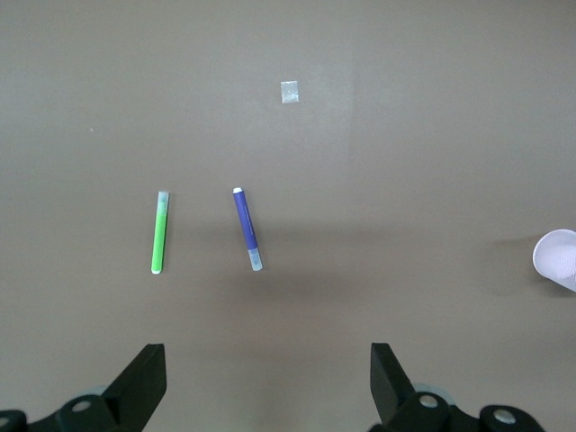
The distance separating the green pen located at (160, 231) from the fingertips is 43 centimeters.
